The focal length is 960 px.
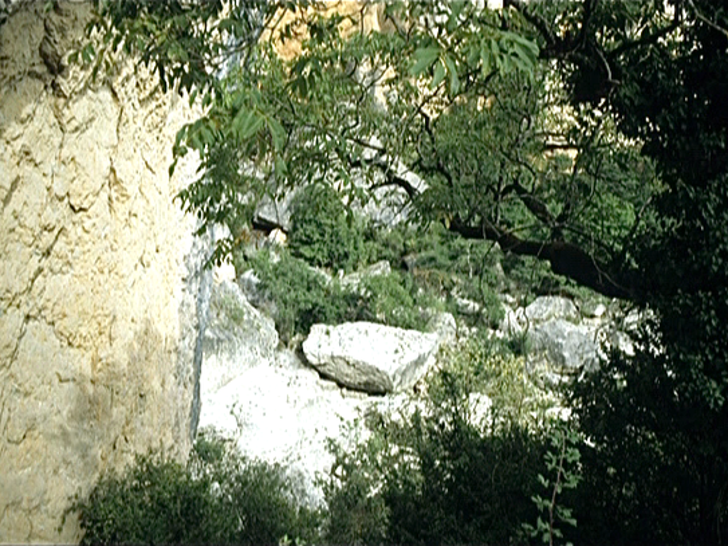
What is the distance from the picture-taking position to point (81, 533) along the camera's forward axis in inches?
199

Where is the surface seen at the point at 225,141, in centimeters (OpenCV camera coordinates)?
(-64, -61, 442)

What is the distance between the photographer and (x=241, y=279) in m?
13.9

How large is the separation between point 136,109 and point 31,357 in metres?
1.70

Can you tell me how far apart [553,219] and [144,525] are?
113 inches

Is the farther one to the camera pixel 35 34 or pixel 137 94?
pixel 137 94

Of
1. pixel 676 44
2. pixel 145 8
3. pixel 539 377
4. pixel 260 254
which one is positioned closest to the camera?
pixel 145 8

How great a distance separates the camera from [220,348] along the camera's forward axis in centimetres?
1187

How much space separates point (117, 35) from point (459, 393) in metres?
3.71

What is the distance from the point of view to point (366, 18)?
58.0 ft

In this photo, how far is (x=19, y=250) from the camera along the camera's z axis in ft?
14.7

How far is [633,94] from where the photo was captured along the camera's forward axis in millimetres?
4956

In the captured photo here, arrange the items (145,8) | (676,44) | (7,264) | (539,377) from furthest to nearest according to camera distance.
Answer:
1. (539,377)
2. (676,44)
3. (7,264)
4. (145,8)

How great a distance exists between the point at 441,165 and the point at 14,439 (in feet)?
9.43

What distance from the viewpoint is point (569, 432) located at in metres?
3.94

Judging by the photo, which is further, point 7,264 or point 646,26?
point 646,26

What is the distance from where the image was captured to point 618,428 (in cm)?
519

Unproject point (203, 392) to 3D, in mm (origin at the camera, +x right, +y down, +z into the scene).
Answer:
(-1893, 1404, 11260)

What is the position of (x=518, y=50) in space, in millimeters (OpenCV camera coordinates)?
(422, -610, 2613)

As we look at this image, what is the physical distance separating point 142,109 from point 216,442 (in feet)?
14.7

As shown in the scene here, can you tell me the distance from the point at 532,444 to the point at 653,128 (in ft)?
6.72

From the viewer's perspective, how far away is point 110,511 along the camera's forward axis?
5008mm
